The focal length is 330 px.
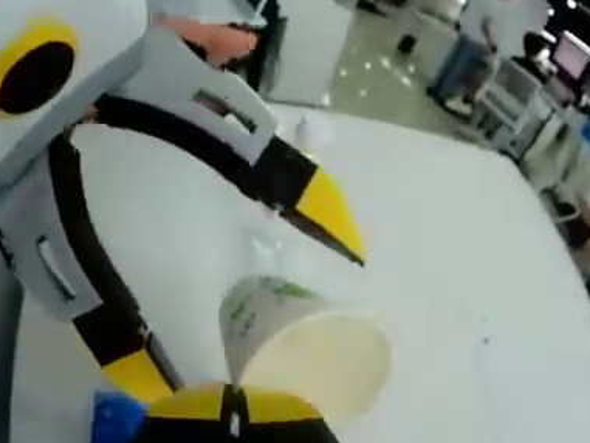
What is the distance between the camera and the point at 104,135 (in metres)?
0.444

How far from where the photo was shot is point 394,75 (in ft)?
11.576

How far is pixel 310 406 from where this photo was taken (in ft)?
0.306

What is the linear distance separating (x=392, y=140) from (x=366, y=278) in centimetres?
38.7

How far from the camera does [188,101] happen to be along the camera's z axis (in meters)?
0.110

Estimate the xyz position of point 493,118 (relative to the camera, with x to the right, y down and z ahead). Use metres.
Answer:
(1.798, -0.912, 2.439)

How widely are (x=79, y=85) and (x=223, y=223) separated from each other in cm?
33.2

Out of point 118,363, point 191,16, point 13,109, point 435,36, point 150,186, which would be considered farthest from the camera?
point 435,36

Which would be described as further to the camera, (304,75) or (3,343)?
(304,75)

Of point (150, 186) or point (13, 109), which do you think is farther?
point (150, 186)

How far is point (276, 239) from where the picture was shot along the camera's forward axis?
409 mm

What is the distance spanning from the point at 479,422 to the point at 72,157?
0.490 m

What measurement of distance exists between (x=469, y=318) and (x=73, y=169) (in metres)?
0.504

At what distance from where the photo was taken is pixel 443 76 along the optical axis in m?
3.017

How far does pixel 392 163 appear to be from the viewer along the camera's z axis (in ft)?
2.026

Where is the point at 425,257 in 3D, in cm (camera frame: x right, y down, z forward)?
(20.1, 5.2, 47.5)

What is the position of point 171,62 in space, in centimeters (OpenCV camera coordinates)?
(-4.3, -6.0, 10.5)

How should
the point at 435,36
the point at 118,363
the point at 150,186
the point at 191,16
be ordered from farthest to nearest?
the point at 435,36 > the point at 191,16 > the point at 150,186 > the point at 118,363

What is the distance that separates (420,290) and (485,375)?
0.539 ft

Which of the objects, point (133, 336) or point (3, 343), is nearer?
point (133, 336)

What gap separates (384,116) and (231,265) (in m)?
2.635

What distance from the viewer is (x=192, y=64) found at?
0.110m

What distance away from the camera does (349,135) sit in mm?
635
